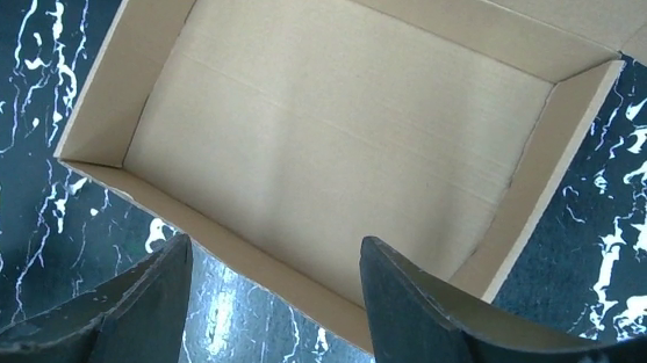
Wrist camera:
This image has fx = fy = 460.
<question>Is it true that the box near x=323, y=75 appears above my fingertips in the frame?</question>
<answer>yes</answer>
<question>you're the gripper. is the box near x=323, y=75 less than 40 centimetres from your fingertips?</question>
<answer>yes</answer>
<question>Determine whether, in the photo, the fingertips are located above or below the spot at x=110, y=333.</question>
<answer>above</answer>
